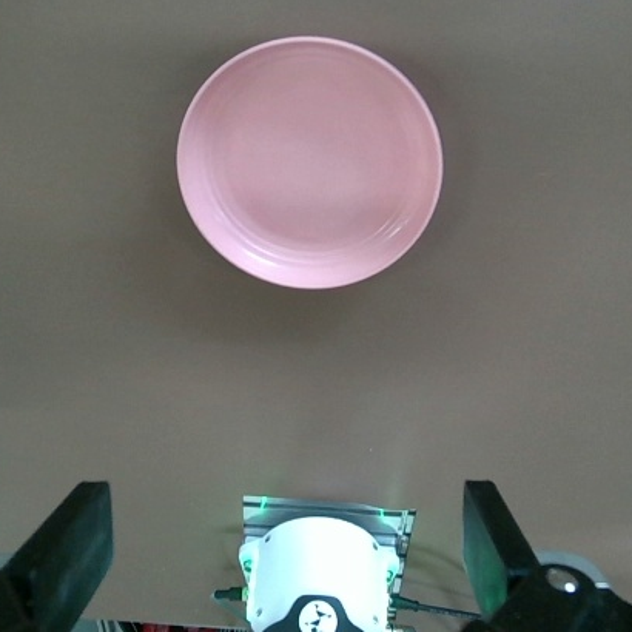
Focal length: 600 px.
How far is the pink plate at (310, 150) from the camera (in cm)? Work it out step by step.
True size ~ 19.8 cm
Edge pixels: (178, 162), (441, 162)
Size in pixels = 441 - 178 = 263 px
Distance from the camera = focal length * true size / size in pixels = 600 * 19.8 / 263 = 45.2 cm
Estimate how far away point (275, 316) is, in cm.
54.7
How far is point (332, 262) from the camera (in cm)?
50.4
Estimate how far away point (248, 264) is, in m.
0.497
